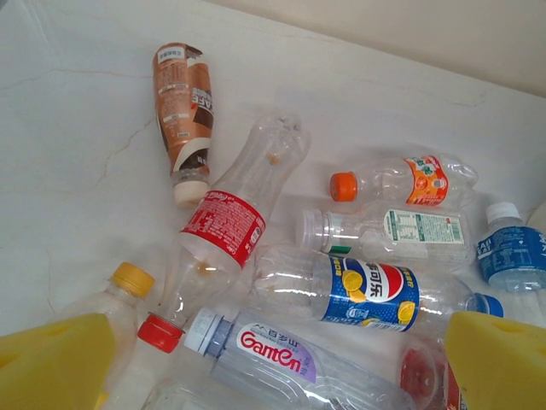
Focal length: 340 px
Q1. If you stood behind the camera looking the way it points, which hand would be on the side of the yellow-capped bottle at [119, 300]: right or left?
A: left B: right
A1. A

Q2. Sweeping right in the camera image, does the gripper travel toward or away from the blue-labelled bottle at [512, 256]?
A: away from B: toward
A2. B

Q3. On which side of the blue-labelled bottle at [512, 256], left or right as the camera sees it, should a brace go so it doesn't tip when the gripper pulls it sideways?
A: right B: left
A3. B

